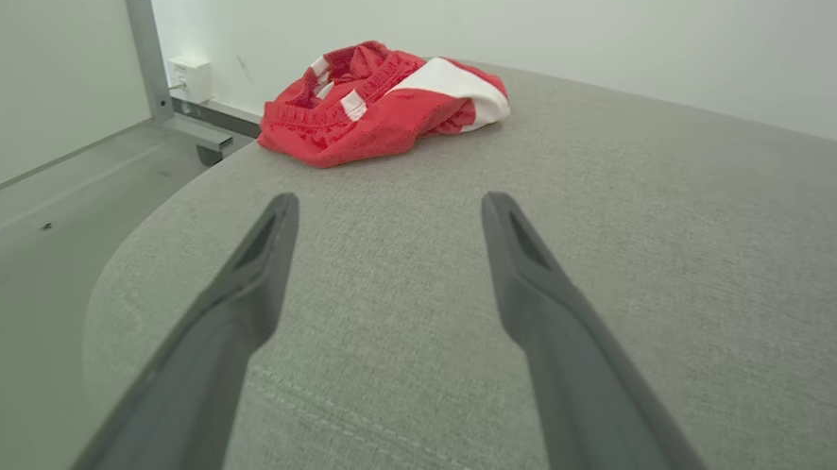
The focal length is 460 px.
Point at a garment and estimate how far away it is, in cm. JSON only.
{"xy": [377, 84], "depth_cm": 37.7}
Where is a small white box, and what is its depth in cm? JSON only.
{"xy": [188, 70], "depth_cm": 101.0}
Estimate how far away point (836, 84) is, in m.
0.569
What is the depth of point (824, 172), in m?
0.351
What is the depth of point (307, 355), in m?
0.240
